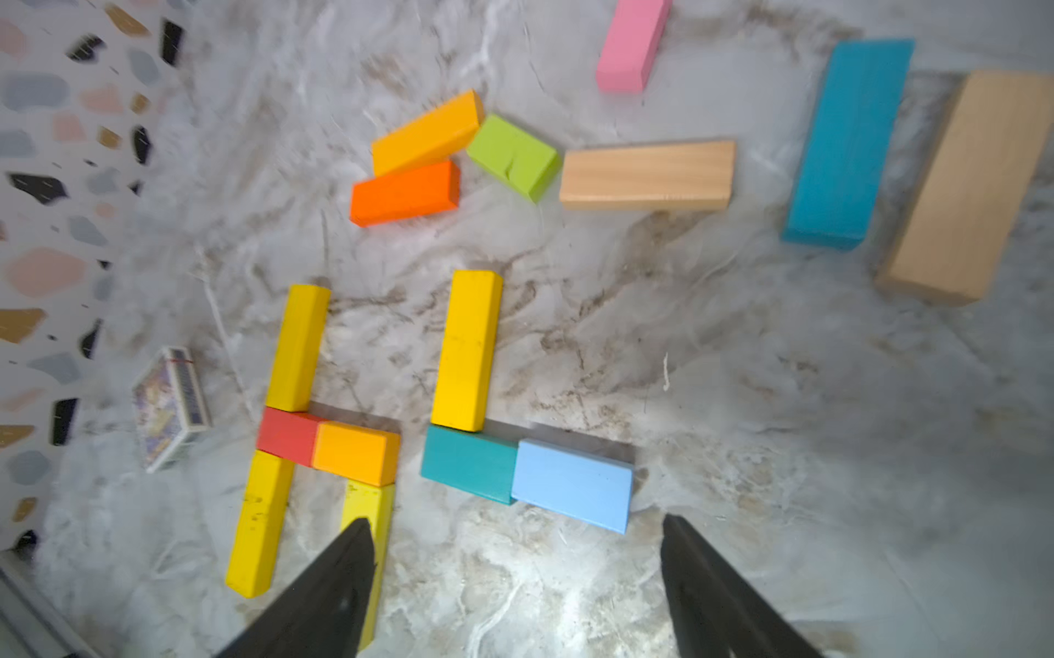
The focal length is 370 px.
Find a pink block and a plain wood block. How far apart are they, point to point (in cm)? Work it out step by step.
Pink block: pixel (627, 56), depth ≈ 21.7 cm
Plain wood block: pixel (671, 176), depth ≈ 19.6 cm
Gap across the image ≈ 7.6 cm
Depth gap = 21.7 − 19.6 = 2.1 cm
Straight-line distance = √(gap across the image² + depth gap²) = √(7.6² + 2.1²) = 7.9 cm
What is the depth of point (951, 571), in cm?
14.3
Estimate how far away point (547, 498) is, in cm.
19.0
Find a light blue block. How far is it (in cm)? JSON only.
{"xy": [840, 176], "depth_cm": 16.7}
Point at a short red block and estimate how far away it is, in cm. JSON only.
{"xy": [287, 435], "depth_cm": 26.6}
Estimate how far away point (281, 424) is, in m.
0.270
